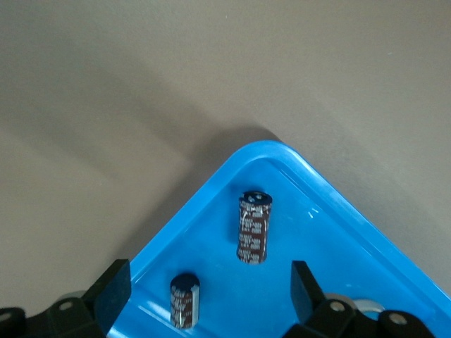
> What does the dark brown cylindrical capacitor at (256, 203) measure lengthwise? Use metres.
Approximately 0.065 m
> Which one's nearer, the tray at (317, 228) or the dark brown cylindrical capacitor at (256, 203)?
The dark brown cylindrical capacitor
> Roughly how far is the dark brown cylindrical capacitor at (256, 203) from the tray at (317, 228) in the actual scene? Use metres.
Approximately 0.081 m
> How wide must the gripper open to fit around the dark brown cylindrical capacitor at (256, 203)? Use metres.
Approximately 0.024 m
